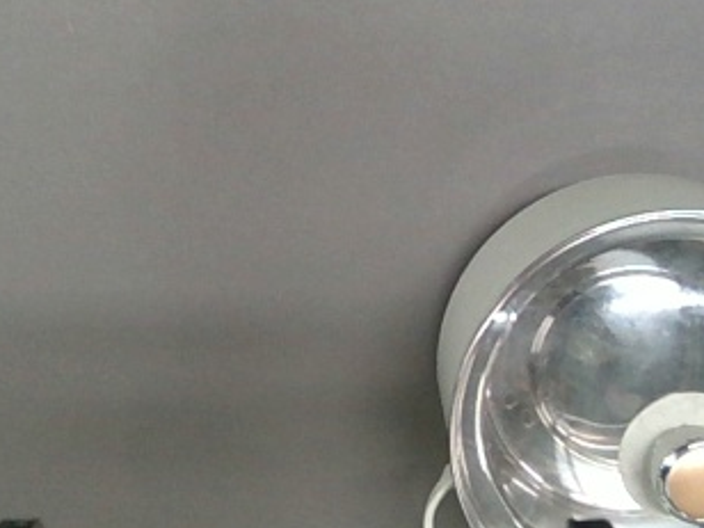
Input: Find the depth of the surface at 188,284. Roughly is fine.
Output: ~0.62 m
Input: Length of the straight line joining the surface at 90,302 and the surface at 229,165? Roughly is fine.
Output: ~0.14 m
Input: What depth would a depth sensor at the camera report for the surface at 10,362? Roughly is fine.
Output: ~0.64 m
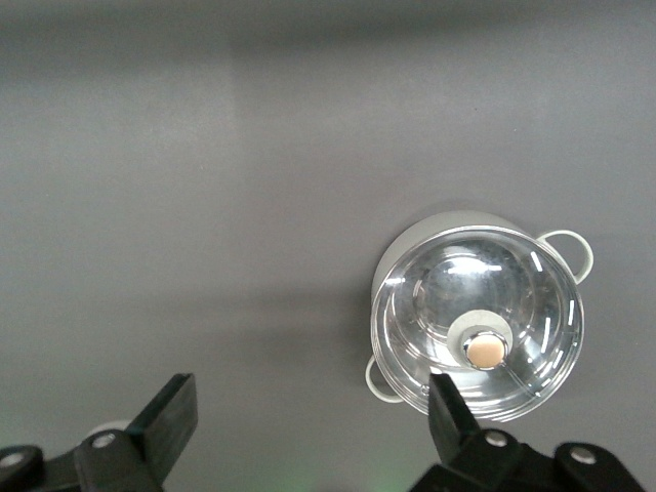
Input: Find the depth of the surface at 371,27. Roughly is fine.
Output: ~0.53 m
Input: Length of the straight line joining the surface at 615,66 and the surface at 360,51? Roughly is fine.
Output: ~0.33 m
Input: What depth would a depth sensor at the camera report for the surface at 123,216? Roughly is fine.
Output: ~0.64 m
